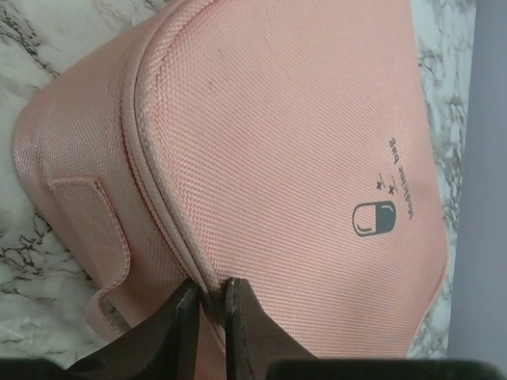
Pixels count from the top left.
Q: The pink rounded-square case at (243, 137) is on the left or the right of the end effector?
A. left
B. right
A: B. right
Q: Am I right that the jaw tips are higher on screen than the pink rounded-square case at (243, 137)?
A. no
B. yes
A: A. no
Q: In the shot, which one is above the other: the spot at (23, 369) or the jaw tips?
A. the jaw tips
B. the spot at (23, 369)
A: A. the jaw tips
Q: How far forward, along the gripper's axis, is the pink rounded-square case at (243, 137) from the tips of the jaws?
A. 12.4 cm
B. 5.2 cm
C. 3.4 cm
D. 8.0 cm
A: C. 3.4 cm
